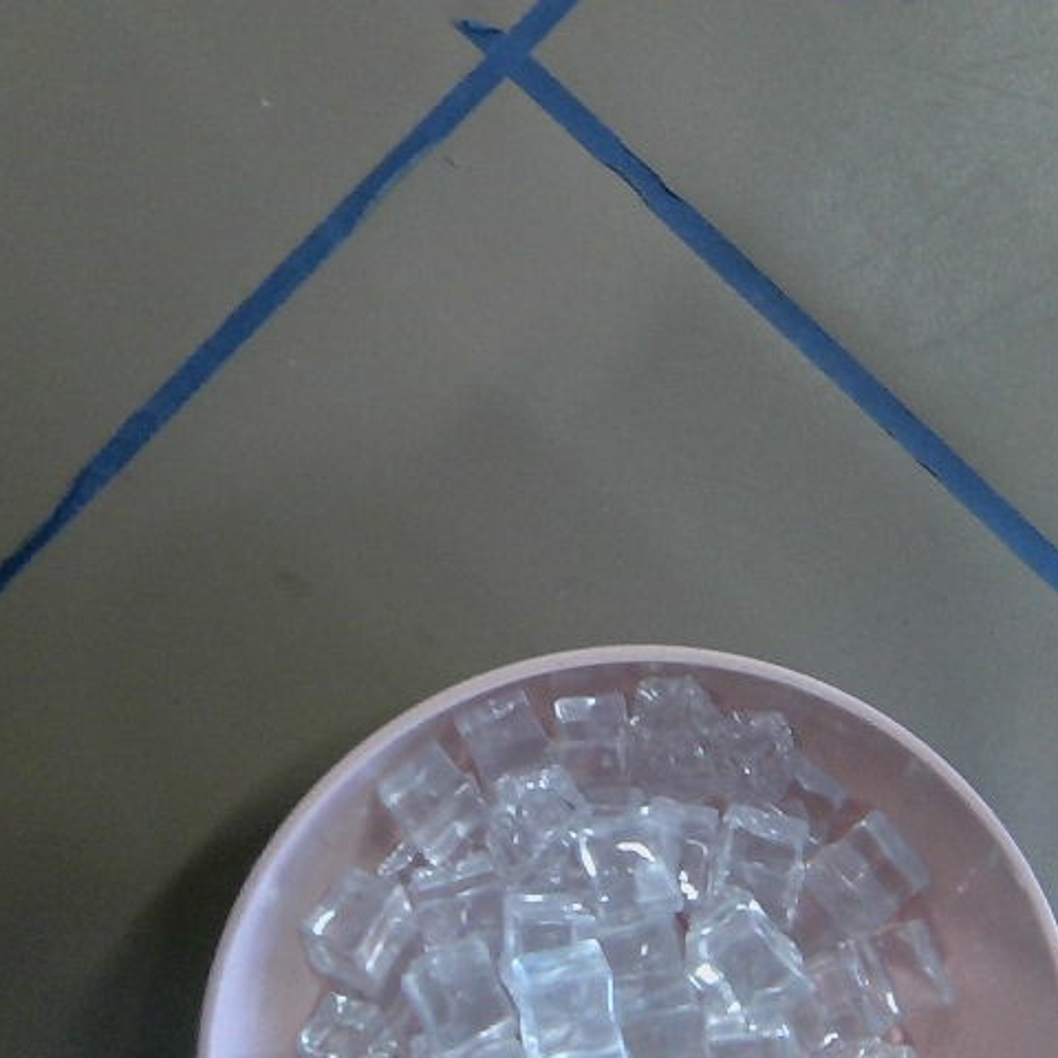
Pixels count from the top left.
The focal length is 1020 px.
Prompt: I'd like to know the width of the ice at 358,935. (in inches) Format: JSON
Response: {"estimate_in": 1.1}

Prompt: What distance is the ice at 358,935 from the camera at, in inches? Format: JSON
Response: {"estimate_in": 11.0}

